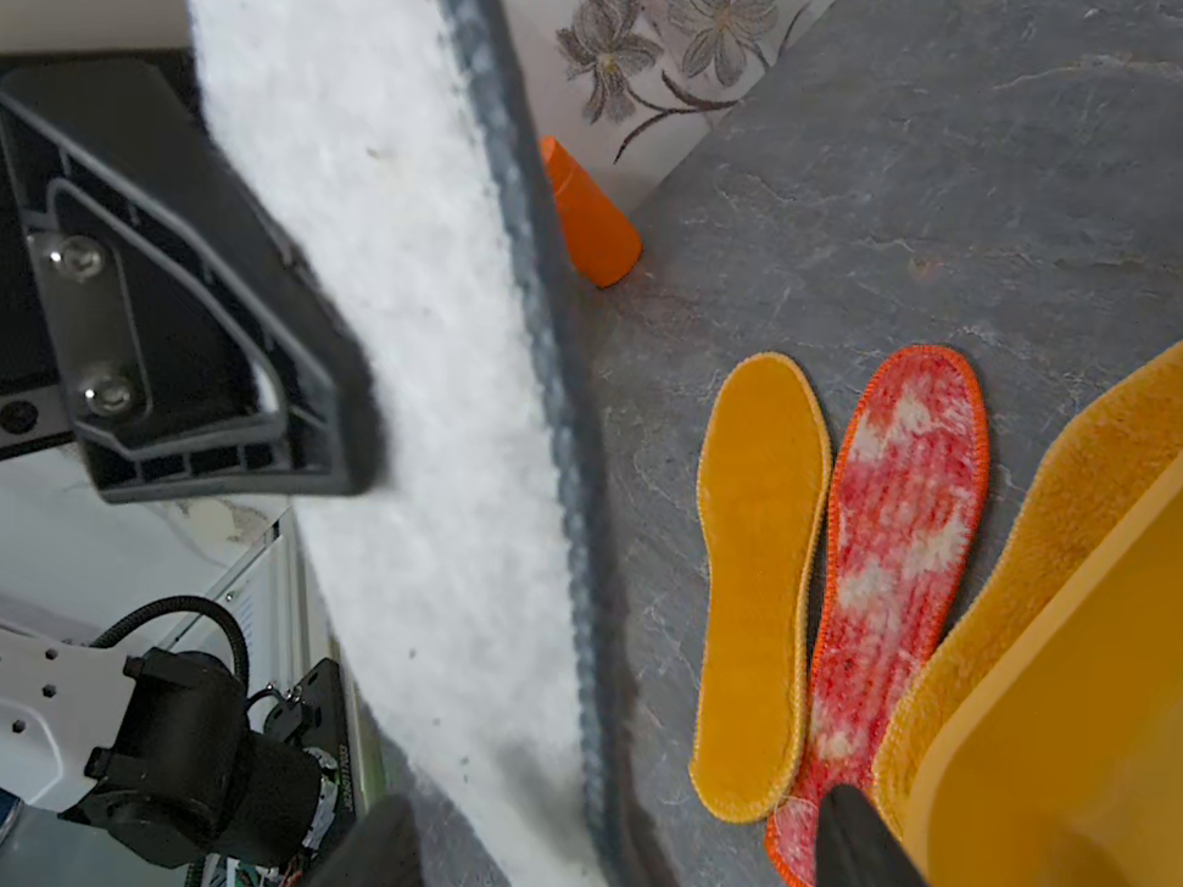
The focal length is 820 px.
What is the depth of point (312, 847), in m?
0.498
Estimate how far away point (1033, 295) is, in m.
0.412
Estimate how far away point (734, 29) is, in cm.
72.9
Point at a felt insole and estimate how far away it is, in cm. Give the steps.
Location: (759, 462)
Edge pixels: (729, 820), (775, 353)
Size in pixels = sqrt((775 - 729)**2 + (820 - 353)**2) = 469 px
Physical size ~ 23.9 cm
Depth = focal length * physical size / size in pixels = 820 * 23.9 / 469 = 41.8 cm
